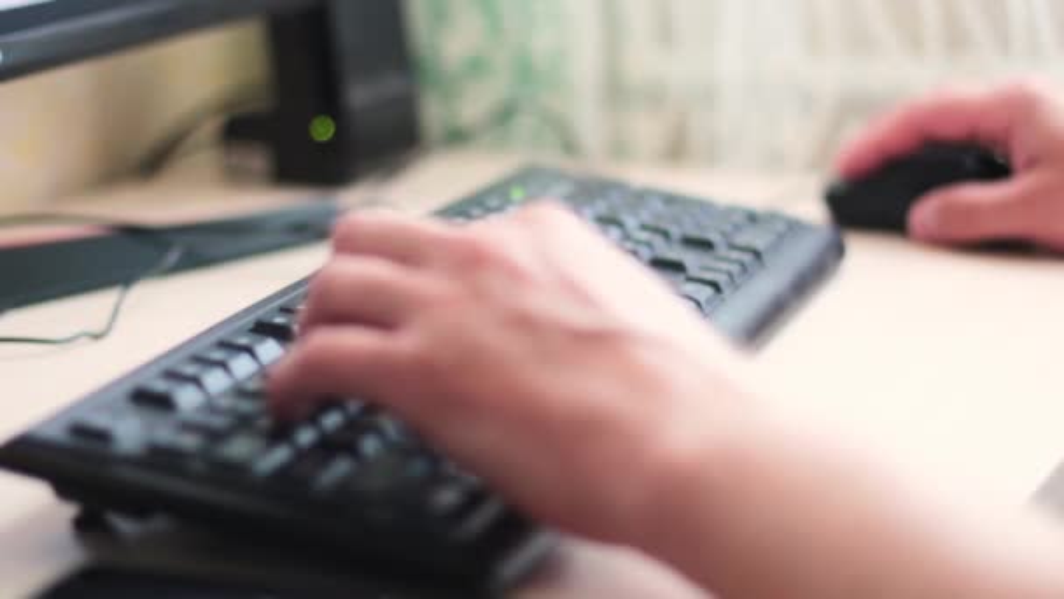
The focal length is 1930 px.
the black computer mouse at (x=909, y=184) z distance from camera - 105 centimeters
